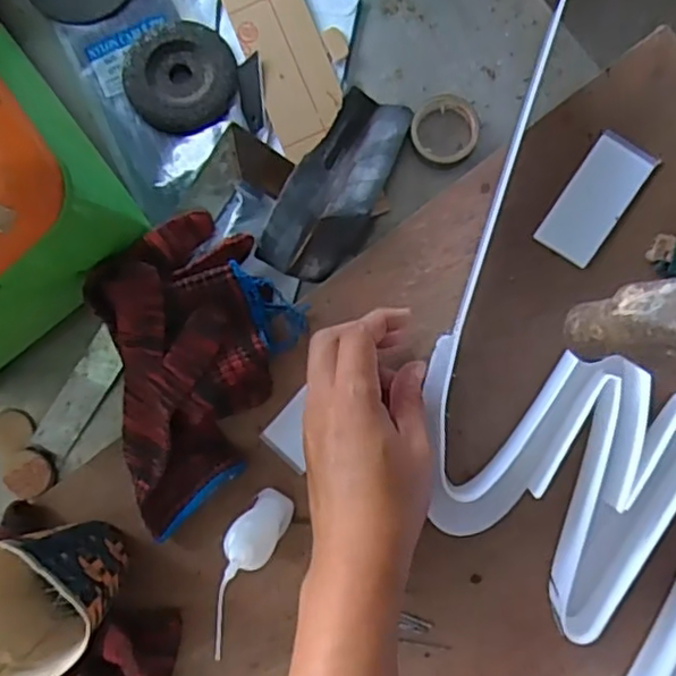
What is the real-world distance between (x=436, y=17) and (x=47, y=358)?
36.4cm

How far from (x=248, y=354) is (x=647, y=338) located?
9.65 inches

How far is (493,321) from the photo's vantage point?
1.482ft

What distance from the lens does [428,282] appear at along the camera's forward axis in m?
0.451

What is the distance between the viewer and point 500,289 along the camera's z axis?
1.478ft

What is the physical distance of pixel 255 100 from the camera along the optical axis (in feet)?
1.556

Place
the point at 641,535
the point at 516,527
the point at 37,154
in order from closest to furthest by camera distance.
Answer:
the point at 37,154
the point at 641,535
the point at 516,527

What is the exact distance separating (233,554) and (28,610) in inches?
5.84

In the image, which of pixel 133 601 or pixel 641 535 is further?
pixel 133 601

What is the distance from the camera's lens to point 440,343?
1.463ft

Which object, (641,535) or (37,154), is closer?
(37,154)

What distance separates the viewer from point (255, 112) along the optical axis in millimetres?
474

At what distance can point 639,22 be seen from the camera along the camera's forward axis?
110.2 centimetres

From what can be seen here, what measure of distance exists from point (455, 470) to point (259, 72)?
0.299 metres

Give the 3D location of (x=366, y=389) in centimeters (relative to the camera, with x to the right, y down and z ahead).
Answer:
(1.6, 2.9, 38.2)

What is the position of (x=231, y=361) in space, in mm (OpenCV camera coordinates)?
(-67, 15, 435)

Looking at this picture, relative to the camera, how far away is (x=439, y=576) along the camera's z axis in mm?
452

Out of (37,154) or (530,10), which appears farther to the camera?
(530,10)

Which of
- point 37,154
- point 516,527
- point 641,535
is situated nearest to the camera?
point 37,154

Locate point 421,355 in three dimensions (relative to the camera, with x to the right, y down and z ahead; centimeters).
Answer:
(5.5, 1.1, 45.2)

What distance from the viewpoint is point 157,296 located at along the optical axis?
417 mm

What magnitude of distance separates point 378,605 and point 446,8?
1.252ft

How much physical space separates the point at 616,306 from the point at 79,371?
353 millimetres
